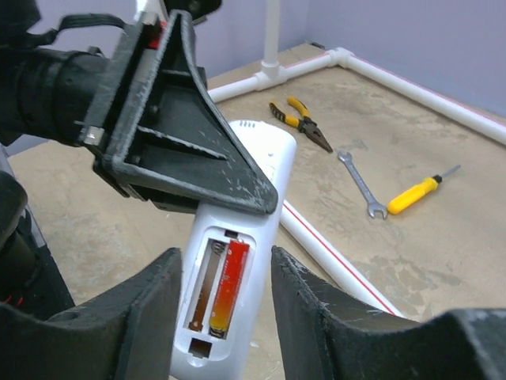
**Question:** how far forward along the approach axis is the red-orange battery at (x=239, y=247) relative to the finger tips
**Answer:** 1.5 cm from the fingertips.

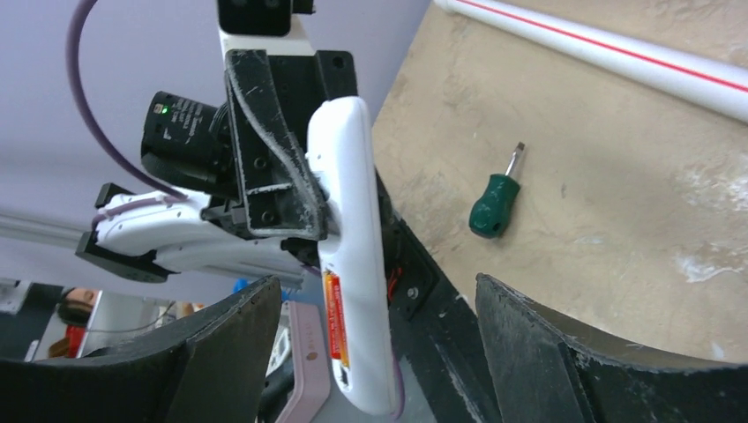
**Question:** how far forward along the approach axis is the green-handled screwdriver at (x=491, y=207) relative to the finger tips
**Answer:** 16.2 cm from the fingertips.

